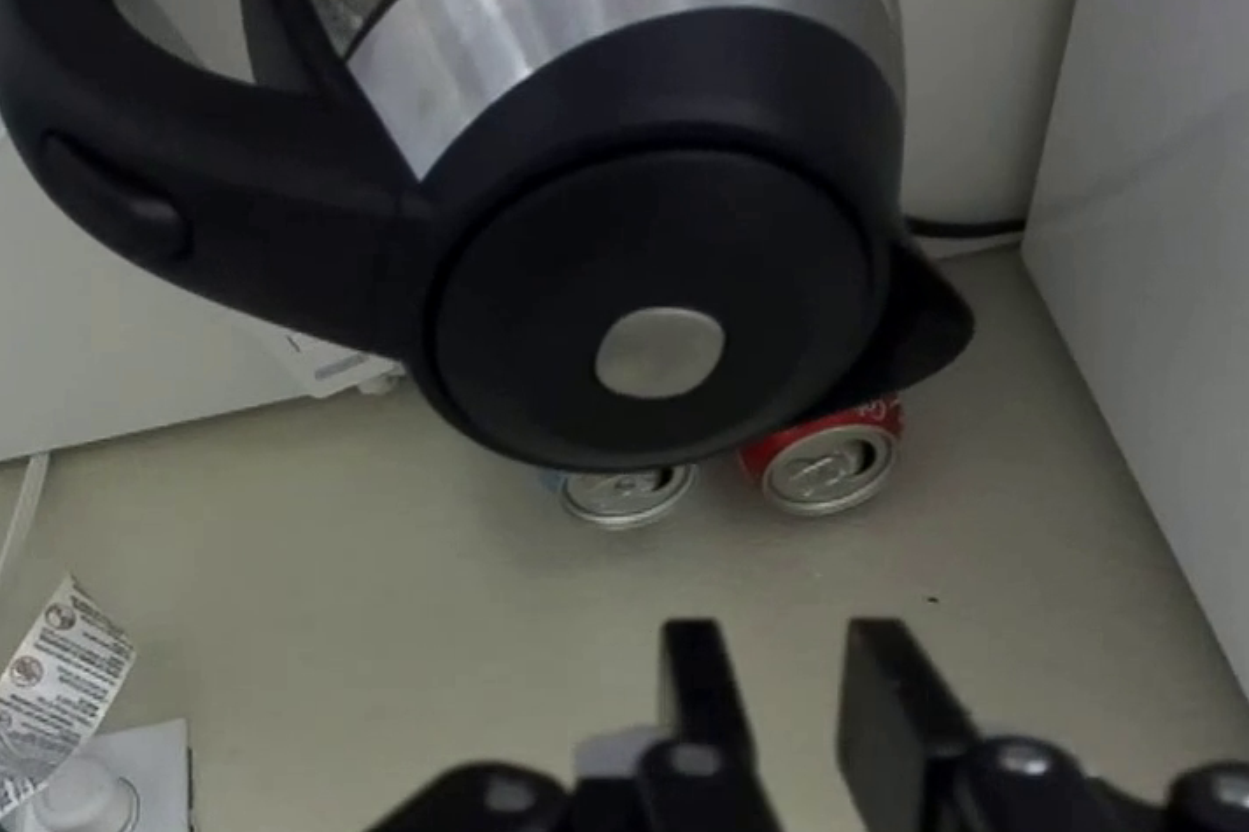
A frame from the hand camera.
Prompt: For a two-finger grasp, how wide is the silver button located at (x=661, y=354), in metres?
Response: 0.026 metres

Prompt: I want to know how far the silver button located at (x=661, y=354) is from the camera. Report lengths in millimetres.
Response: 260 millimetres

